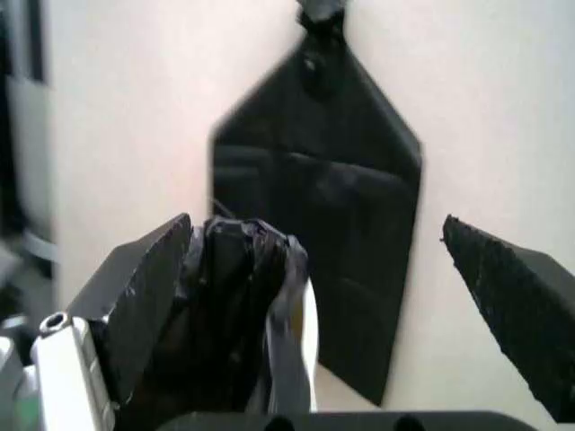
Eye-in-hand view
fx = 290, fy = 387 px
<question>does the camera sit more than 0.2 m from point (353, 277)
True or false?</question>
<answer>True.</answer>
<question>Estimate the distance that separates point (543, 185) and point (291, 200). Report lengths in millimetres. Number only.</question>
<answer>301</answer>
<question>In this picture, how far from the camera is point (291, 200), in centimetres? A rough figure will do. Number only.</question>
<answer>41</answer>
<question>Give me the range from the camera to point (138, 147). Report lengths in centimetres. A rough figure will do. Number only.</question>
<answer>55</answer>
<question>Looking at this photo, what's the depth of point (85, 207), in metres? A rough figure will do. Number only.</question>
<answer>0.62</answer>
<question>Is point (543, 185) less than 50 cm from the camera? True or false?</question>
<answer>True.</answer>
